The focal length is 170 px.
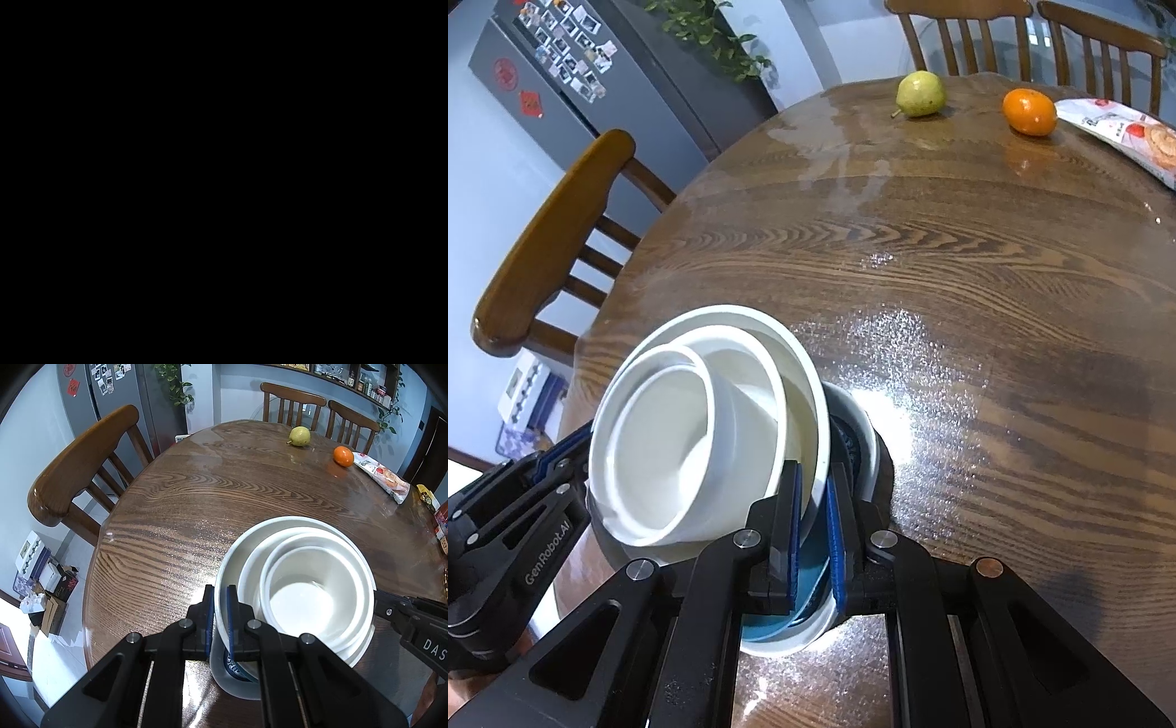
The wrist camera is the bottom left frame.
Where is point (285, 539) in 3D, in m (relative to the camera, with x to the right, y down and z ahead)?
(0.046, -0.005, 0.125)

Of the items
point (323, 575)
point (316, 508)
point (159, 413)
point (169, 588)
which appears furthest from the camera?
point (159, 413)

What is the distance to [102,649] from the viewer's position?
5.39 inches

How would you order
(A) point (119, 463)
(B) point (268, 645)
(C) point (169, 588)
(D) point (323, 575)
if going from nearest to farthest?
(B) point (268, 645) → (D) point (323, 575) → (C) point (169, 588) → (A) point (119, 463)

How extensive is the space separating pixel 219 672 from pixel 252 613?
84mm

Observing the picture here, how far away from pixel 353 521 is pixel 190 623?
1.003 feet

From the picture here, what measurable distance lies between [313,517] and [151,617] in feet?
0.86

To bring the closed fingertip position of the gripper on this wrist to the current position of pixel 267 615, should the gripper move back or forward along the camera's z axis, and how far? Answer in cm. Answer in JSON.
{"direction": "back", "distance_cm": 3.0}

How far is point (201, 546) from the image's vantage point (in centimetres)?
21.3

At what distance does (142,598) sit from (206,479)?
8.66 inches

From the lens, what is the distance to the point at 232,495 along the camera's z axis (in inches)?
10.35

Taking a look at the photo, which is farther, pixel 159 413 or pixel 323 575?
pixel 159 413

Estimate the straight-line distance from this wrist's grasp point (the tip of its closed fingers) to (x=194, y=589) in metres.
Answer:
0.06

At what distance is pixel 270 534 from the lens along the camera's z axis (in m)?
0.14

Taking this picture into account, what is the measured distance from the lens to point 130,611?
16.6 cm

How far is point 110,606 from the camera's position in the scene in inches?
6.59

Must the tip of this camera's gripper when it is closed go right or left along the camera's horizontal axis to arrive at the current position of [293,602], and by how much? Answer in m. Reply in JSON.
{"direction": "right", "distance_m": 0.060}

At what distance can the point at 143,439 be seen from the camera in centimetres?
40.9

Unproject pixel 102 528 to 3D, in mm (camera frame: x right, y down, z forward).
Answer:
(-199, -30, 229)

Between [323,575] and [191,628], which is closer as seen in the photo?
[191,628]

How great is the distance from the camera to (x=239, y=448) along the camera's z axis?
0.35m

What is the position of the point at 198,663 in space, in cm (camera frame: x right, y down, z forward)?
(-2.7, 11.5, 14.1)

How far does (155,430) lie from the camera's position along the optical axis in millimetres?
846

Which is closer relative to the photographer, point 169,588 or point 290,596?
point 290,596

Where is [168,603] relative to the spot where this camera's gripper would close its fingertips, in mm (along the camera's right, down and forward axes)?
(-62, 27, 43)

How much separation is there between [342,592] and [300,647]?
9.8cm

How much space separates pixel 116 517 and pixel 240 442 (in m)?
0.33
